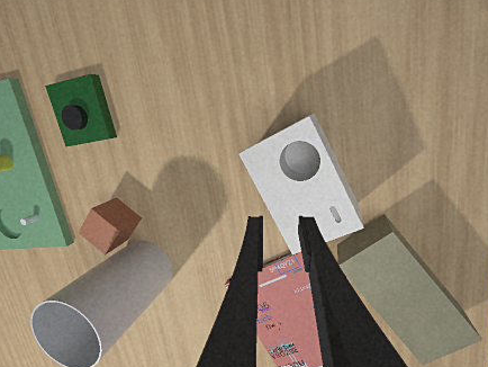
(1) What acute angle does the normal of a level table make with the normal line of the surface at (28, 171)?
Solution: approximately 0°
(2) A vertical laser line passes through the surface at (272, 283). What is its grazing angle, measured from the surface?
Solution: approximately 90°
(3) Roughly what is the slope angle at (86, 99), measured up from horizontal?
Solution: approximately 0°
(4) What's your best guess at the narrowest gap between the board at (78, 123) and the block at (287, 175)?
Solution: approximately 0.166 m
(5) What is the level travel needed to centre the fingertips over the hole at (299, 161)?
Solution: approximately 0.022 m
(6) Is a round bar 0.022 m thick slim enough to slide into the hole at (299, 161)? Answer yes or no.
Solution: yes
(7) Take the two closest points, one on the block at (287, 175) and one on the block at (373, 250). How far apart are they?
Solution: approximately 0.024 m
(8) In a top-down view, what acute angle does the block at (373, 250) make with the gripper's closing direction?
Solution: approximately 48°
